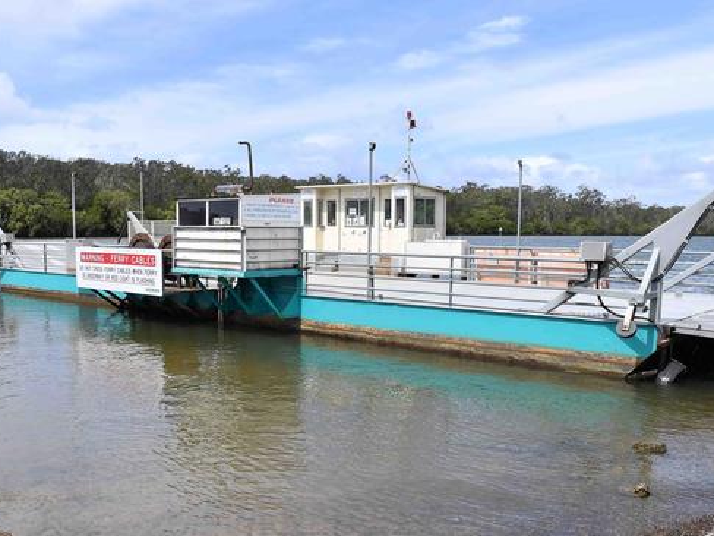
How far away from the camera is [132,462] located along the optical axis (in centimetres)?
765

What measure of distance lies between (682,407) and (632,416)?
36.5 inches

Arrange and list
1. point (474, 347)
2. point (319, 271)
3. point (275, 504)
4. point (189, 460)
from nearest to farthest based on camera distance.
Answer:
point (275, 504), point (189, 460), point (474, 347), point (319, 271)

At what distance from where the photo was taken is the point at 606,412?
9720 millimetres

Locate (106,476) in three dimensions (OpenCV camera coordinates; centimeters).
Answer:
(-262, 218, 717)

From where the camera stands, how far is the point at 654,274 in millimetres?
11058

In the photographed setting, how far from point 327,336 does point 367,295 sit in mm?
1409

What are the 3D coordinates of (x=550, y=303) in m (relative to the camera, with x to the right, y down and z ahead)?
(3.38, 0.62, 11.92)

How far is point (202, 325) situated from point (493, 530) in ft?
42.7

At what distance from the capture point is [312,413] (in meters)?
9.68

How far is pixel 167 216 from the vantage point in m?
68.8

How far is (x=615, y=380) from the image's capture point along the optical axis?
1139 centimetres

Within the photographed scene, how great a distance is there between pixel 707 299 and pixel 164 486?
41.4 ft

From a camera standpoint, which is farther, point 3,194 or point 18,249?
point 3,194

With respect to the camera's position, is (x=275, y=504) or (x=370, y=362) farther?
(x=370, y=362)

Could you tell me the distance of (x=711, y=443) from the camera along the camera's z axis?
27.0ft

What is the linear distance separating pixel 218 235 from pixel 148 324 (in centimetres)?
476

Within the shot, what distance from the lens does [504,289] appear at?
13824 millimetres

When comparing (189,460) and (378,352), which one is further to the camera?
(378,352)

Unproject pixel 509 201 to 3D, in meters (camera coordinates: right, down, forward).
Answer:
(17.19, -7.49, 76.99)

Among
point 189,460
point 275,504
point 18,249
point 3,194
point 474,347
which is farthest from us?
point 3,194

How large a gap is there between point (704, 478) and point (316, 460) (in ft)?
13.4

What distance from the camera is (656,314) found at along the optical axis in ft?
36.4
